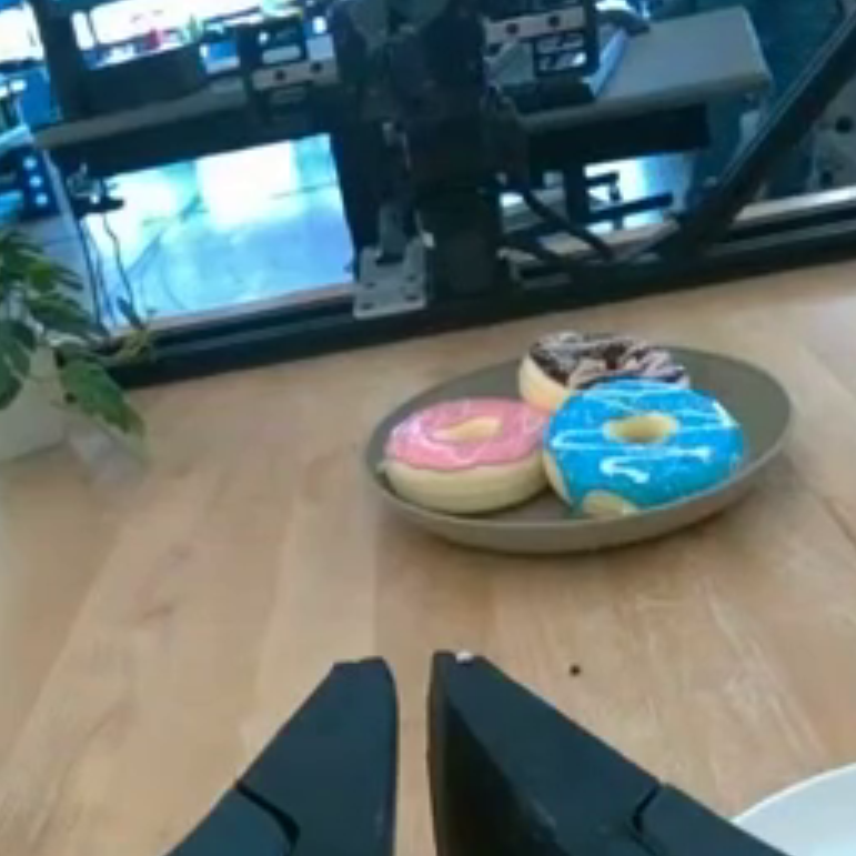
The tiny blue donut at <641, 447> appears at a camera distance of 17.5 in.
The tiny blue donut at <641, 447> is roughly 3.2 in across.
